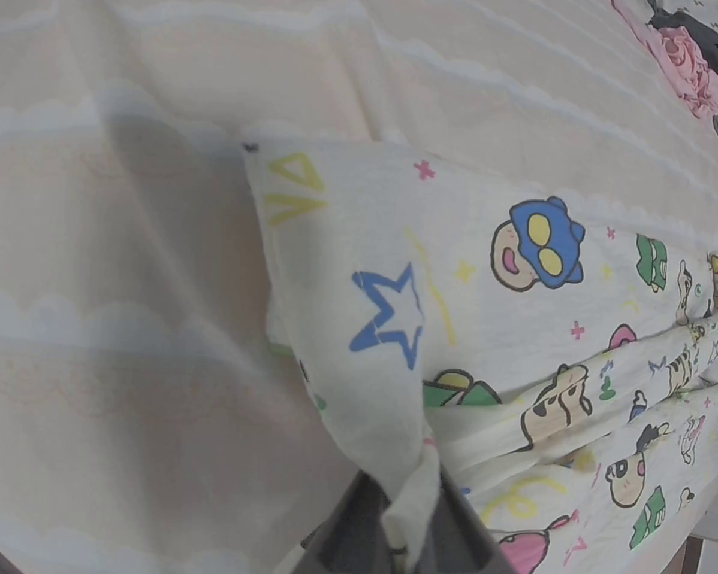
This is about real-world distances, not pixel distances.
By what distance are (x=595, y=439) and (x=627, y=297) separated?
0.078 meters

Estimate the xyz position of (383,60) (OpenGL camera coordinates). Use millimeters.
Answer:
(9, 108, -129)

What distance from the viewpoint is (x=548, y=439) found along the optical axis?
0.305 ft

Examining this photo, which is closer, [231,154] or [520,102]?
[231,154]

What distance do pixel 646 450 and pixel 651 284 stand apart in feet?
0.324

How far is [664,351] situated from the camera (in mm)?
118

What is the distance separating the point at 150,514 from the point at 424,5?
0.912 feet

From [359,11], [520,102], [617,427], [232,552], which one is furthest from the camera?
[520,102]

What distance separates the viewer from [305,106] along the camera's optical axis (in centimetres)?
11.4

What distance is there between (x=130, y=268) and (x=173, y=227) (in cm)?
1.9

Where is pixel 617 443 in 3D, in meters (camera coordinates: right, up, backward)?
(0.113, -0.071, -0.099)

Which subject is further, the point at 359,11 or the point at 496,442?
the point at 359,11

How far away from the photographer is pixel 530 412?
9.3cm

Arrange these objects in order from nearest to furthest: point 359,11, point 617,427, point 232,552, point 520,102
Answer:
point 232,552 → point 617,427 → point 359,11 → point 520,102

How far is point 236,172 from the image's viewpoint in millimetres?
102

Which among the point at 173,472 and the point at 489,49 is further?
the point at 489,49

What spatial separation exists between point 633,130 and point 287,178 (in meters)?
0.312

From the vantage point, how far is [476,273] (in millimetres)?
98

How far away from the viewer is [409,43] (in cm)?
13.7

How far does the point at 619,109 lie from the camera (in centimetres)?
19.7

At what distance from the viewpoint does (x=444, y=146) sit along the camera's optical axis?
0.129 metres

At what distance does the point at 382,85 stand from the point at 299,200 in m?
0.087

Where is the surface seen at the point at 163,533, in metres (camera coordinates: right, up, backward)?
(-0.065, -0.077, -0.075)
